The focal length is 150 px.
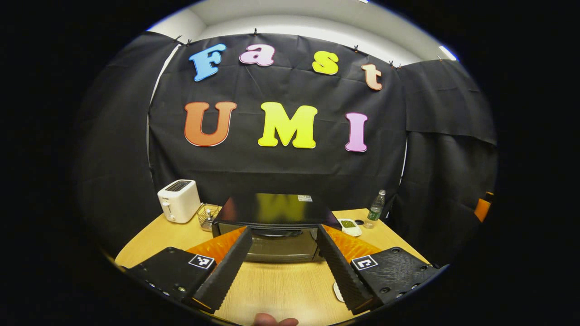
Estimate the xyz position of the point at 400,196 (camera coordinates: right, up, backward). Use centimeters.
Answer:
(82.3, -25.4, -81.5)

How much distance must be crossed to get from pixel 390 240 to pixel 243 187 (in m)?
0.810

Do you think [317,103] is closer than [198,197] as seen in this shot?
No

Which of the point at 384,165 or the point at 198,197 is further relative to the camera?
the point at 384,165

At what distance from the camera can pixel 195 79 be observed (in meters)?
0.602

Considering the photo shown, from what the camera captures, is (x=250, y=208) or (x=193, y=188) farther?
(x=193, y=188)

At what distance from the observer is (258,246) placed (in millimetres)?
330

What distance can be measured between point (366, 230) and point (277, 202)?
1.452 ft

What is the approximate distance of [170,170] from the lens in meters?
0.651

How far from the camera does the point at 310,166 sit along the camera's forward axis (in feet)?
2.763

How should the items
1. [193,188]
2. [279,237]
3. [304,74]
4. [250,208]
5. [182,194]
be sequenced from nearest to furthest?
[279,237]
[250,208]
[182,194]
[193,188]
[304,74]

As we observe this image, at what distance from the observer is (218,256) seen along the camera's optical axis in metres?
0.075

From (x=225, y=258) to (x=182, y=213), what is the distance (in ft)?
1.804

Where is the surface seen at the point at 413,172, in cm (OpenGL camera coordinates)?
(86.0, -5.3, -73.2)

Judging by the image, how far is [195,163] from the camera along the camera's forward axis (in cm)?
69.1

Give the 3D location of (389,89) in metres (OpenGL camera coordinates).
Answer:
(0.755, 0.654, -0.739)

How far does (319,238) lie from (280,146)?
0.713 meters

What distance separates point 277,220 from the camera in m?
0.331

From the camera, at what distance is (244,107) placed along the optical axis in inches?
28.85

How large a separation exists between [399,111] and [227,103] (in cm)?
117.6

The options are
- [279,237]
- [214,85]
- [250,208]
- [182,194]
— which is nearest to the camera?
[279,237]

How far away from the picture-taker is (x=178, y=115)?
0.615 m

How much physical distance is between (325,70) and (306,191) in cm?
90.8
